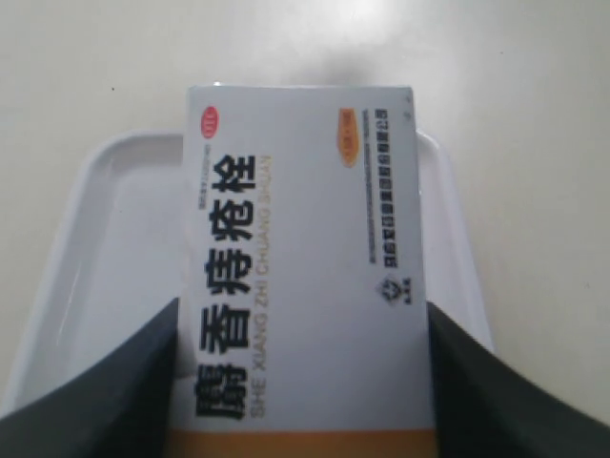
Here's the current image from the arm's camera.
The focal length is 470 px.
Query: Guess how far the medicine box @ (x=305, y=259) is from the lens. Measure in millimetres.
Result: 97
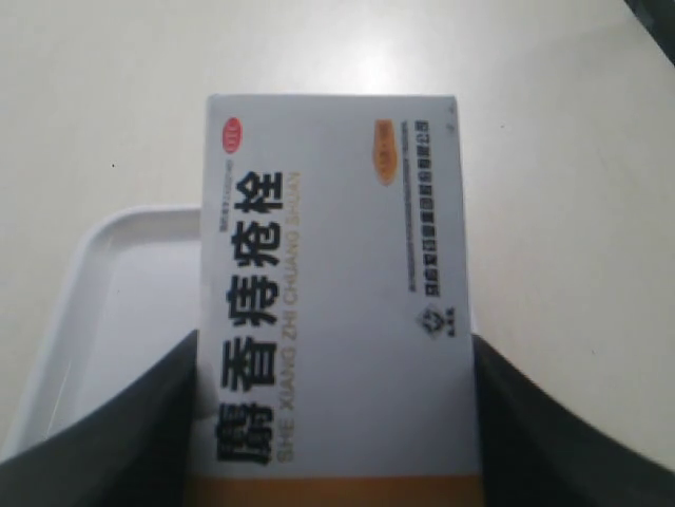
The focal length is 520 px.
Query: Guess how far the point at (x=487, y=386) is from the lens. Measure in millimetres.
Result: 91
